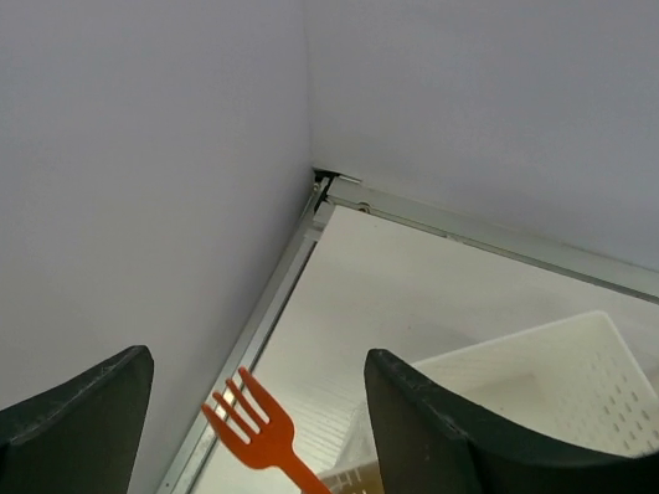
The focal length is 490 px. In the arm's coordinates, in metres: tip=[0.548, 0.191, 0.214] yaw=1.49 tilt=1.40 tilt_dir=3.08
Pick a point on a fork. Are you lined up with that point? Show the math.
Fork: at (268, 447)
Spot straight below the gripper: (291, 472)
Error right in the picture ≈ 0.001 m
Error up in the picture ≈ -0.021 m, after correcting for the viewing angle (in raw pixels, the point is above the landing spot)
Picture right, in the arm's axes = (cos(yaw), sin(yaw)) = (cos(1.49), sin(1.49)) = (0.081, 0.997)
Picture up, in the arm's axes = (-sin(yaw), cos(yaw)) = (-0.997, 0.081)
Move = error right · picture right + error up · picture up = 0.001 · (0.081, 0.997) + (-0.021) · (-0.997, 0.081) = (0.021, -0.001) m
Goal = tip + move = (0.548, 0.191) + (0.021, -0.001) = (0.569, 0.190) m
Length of the move = √(0.021² + (-0.001)²) = 0.021 m
Lined up (within 0.02 m)? 0.021 ≥ 0.02, so no
